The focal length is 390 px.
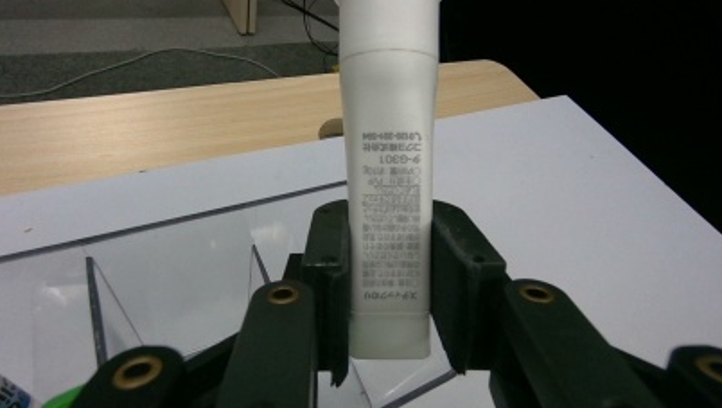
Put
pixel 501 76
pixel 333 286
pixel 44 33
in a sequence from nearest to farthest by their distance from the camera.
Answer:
1. pixel 333 286
2. pixel 501 76
3. pixel 44 33

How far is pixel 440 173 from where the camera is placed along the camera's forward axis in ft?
0.942

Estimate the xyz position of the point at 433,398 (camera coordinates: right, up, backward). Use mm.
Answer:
(35, -93, -187)

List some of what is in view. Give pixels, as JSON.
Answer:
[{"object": "clear acrylic divided organizer", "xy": [196, 266]}]

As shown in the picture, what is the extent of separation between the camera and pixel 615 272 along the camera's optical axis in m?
0.268

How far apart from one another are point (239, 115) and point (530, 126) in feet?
0.831

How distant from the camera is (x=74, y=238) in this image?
190mm

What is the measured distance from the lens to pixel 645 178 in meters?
0.345

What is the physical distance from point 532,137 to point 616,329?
0.172 metres

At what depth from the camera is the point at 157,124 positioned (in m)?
0.276

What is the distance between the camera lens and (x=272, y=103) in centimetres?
32.0

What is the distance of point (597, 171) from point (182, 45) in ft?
4.702

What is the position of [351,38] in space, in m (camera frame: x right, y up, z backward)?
(-0.002, 0.038, -0.089)

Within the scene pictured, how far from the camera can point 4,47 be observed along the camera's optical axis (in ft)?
3.779

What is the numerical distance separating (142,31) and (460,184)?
1.498 metres

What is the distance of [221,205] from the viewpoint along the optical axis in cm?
22.3

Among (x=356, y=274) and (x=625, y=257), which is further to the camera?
(x=625, y=257)

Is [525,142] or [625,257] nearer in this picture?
[625,257]
